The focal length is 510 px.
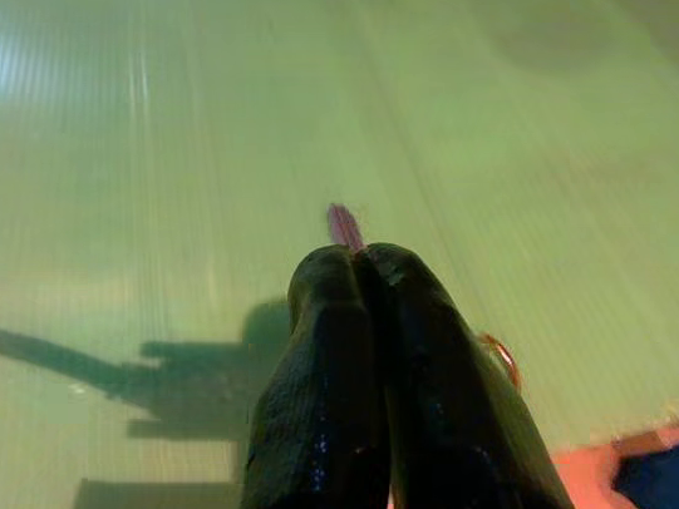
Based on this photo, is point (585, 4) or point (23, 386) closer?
point (23, 386)

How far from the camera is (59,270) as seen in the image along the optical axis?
0.471ft

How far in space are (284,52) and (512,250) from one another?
119mm

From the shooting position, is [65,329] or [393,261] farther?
[65,329]

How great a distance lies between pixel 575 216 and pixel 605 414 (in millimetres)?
65

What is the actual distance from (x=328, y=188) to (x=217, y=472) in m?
0.09

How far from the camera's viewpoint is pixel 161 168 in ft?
0.54

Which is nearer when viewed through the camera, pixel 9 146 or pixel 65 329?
pixel 65 329

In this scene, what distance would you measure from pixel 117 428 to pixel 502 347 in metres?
0.10

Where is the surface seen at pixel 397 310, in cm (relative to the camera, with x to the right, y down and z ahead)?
(0.9, 0.8, 7.6)

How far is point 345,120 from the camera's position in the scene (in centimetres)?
18.4

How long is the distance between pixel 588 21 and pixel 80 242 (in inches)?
9.23

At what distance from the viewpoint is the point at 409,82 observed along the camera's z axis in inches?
7.83

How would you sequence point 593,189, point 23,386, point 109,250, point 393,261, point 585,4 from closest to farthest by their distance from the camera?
point 393,261 < point 23,386 < point 109,250 < point 593,189 < point 585,4

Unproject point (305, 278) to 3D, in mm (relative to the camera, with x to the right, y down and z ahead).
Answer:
(-6, 4, 95)

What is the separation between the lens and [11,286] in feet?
0.46

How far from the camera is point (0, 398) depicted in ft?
0.41

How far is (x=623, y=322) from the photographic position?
15.0 cm

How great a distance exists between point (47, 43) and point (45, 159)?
6.3cm

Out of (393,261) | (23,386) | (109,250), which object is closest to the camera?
(393,261)

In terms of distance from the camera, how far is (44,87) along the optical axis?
0.18 m

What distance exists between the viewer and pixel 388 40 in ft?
0.70

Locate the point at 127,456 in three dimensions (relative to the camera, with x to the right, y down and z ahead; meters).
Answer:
(-0.050, 0.048, 0.120)
